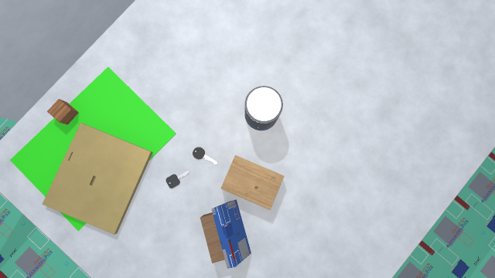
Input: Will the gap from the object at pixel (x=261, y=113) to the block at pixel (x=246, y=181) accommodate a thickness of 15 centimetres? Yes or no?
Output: no
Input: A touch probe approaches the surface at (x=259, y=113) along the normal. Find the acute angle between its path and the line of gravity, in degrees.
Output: 0
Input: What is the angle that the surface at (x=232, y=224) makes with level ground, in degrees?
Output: 67
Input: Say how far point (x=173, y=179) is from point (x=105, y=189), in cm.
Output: 14
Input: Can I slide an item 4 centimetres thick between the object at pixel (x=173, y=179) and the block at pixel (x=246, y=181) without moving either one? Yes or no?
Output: yes
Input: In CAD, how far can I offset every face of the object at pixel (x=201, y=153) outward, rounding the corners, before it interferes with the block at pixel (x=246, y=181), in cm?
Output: 3
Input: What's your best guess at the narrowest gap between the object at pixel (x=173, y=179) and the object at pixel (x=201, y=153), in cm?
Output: 3
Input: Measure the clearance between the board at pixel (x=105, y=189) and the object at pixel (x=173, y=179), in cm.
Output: 5
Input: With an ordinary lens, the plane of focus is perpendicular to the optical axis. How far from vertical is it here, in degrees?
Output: 83
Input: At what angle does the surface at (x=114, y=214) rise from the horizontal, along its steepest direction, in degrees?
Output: 0
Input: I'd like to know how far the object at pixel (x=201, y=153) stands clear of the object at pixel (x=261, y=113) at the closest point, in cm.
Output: 11
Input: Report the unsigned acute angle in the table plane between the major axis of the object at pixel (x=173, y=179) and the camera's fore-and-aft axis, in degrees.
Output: 55
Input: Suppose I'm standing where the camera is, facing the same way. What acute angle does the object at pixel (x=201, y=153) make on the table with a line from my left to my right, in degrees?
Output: 40
